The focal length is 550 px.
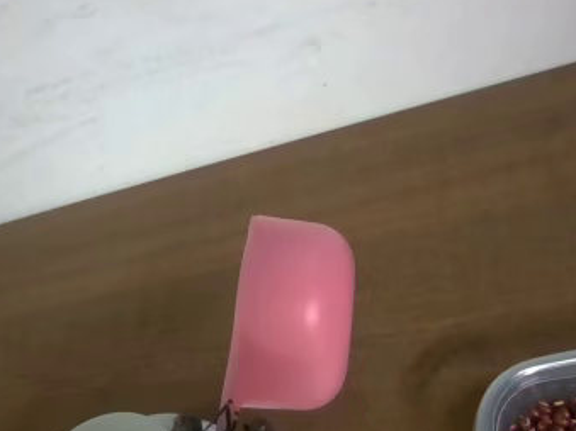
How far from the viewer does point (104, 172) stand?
0.612m

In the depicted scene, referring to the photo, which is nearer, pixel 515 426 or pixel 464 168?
pixel 515 426

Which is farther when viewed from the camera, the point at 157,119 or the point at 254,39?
the point at 157,119

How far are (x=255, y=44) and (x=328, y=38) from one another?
2.57 inches

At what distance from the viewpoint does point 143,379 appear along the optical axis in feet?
1.465

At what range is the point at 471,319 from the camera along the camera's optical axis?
0.395 metres

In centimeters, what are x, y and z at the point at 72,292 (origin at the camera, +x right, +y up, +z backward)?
(-22.1, -7.9, -54.3)

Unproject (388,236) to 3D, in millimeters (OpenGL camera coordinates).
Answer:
(81, -18, -465)

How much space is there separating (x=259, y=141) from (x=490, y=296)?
0.941ft

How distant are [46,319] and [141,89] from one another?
0.818 feet

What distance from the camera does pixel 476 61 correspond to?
20.69 inches

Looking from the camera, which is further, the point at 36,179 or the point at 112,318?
the point at 36,179

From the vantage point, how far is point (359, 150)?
543 mm

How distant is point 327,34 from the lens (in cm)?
50.1

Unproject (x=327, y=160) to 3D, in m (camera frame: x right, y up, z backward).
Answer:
(0.036, 0.053, -0.549)

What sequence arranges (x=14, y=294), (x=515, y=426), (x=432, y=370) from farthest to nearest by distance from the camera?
(x=14, y=294)
(x=432, y=370)
(x=515, y=426)

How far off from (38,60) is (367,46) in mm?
308

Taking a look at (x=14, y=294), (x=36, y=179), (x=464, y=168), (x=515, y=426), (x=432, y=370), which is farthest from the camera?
(x=36, y=179)

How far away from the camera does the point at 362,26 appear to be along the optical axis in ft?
1.629

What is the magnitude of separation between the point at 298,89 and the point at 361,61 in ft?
0.207

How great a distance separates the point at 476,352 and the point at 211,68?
33.6cm

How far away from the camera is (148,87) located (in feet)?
1.754

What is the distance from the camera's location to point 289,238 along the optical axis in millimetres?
107
